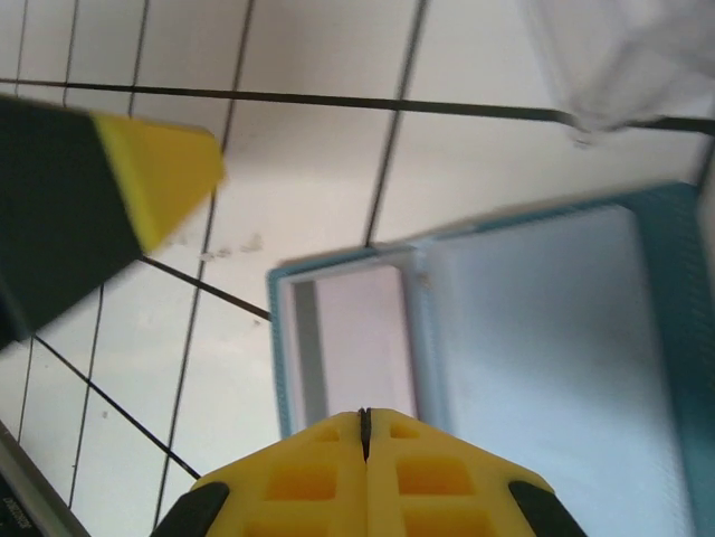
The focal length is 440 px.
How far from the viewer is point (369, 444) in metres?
0.07

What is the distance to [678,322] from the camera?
0.390 feet

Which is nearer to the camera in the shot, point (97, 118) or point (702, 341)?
point (97, 118)

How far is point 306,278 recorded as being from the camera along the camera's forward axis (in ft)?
0.64

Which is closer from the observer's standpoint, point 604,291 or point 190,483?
point 604,291

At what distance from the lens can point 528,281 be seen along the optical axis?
142 mm

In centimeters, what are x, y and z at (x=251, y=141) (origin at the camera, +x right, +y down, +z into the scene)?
(-5.2, -6.4, 21.6)

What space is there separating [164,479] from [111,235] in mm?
207

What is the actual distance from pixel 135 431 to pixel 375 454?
0.837ft

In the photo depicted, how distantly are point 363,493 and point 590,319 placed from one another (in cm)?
10.0

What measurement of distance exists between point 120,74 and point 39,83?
0.13 meters

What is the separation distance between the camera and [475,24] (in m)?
0.15

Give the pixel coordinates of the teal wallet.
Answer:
[536,337]

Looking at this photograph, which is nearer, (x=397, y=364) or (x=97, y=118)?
(x=97, y=118)

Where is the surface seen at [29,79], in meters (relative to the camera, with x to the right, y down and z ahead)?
(-0.280, -0.165, 0.374)

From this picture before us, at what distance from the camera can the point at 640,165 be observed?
125 mm

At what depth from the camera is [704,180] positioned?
117mm

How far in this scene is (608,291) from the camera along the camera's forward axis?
129 mm
